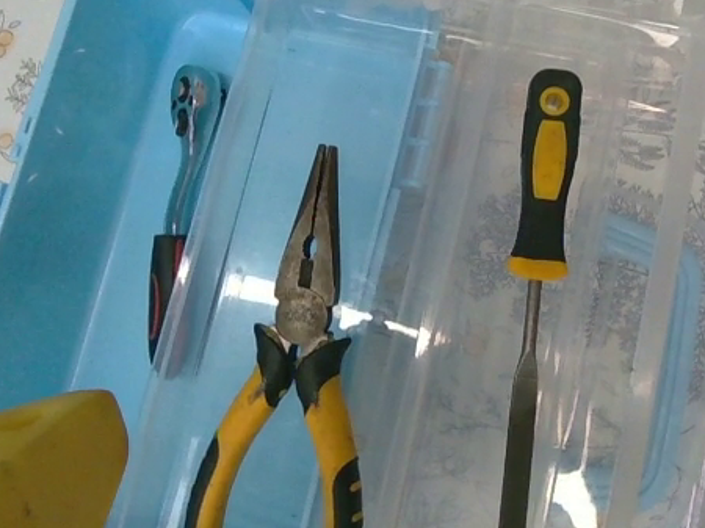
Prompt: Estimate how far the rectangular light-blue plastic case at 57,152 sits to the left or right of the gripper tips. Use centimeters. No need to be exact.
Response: left by 15 centimeters

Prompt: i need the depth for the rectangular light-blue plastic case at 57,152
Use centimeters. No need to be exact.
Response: 26 centimeters

